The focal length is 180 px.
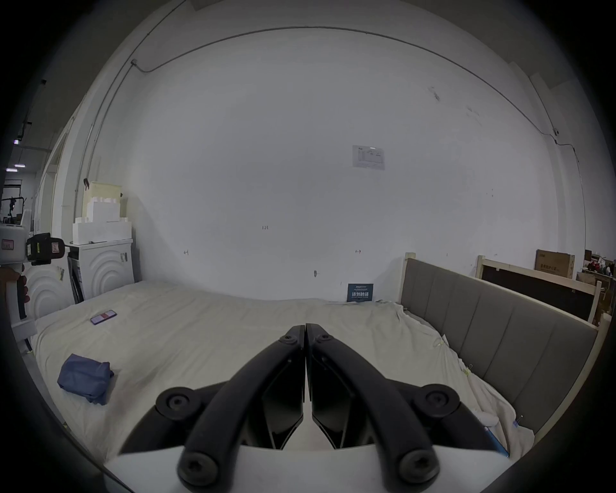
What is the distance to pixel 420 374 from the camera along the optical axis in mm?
422

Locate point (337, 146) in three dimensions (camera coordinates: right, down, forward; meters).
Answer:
(0.192, -0.676, 1.099)

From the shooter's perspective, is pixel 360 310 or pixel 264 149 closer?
pixel 360 310

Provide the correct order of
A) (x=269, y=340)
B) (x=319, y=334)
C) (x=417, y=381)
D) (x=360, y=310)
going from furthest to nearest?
1. (x=360, y=310)
2. (x=269, y=340)
3. (x=417, y=381)
4. (x=319, y=334)

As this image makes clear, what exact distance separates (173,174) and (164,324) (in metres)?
1.15

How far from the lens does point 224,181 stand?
3.723 feet

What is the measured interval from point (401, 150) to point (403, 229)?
580mm

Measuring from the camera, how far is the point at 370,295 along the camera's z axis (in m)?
1.19

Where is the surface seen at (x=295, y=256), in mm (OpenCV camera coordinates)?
(-87, 60, 1175)

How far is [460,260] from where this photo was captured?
114.5 centimetres

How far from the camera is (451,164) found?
42.41 inches

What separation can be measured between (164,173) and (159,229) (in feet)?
1.55

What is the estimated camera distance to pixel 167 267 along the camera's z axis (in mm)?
1208

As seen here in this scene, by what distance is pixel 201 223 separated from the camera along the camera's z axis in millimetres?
1167

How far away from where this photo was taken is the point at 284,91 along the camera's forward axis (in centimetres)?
105.4

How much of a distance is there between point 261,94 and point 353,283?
1.57 meters

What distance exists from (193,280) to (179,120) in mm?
1398

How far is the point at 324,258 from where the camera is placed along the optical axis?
3.846ft

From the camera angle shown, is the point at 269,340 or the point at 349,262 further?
the point at 349,262

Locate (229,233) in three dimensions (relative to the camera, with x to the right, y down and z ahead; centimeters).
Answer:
(-54.1, -9.0, 117.0)

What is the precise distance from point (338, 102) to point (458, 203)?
1.22 m

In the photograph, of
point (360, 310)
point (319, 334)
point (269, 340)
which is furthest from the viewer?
point (360, 310)

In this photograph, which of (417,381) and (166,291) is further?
(166,291)
